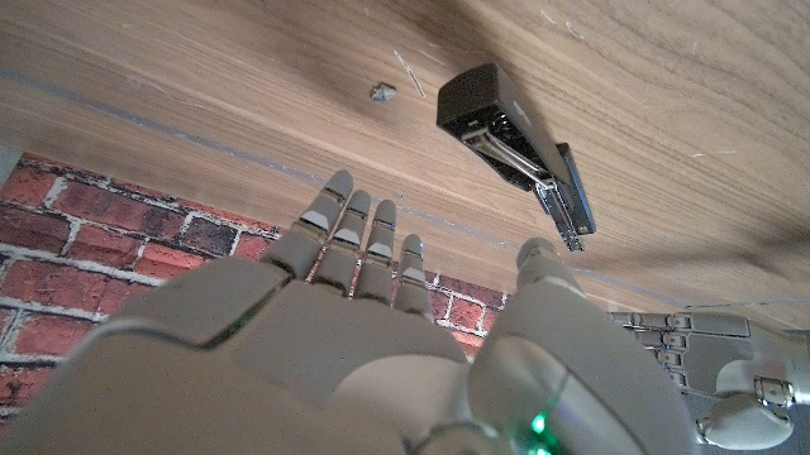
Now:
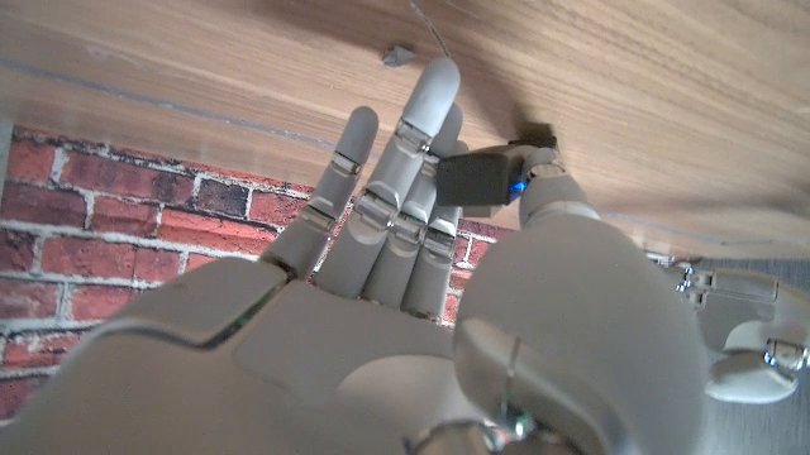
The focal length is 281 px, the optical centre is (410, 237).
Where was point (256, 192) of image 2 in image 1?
[244, 234]
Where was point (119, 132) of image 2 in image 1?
[127, 163]
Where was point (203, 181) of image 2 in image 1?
[194, 219]
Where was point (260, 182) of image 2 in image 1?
[250, 225]
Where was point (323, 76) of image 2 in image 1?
[322, 110]
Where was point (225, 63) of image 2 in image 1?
[243, 95]
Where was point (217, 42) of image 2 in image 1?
[239, 76]
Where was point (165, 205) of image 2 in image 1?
[150, 239]
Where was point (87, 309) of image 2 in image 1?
[35, 340]
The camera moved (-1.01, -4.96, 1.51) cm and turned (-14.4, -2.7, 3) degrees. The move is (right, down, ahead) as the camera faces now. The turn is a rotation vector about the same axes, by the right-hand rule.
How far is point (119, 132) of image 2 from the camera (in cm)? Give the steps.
In image 1: (127, 163)
Lens distortion: small
Corrected for the turn = (127, 163) rotated by (14.4, 2.7, -3) degrees = (122, 102)
Disparity in y = 102 − 132 = -30 px
Pixels from centre = 102 − 237 = -135 px
Depth = (focal length × move down − pixels from centre × move ahead) ÷ disparity = (281 × (-4.96) − (-135) × 1.51) ÷ (-30) = (-1393.76 − (-203.85)) ÷ (-30) = -1189.91 ÷ (-30) = 39.7 cm
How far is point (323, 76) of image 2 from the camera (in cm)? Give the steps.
In image 1: (322, 110)
Lens distortion: small, but non-square pixels can throw off triangulation
Depth by eye ≈ 20.0 cm
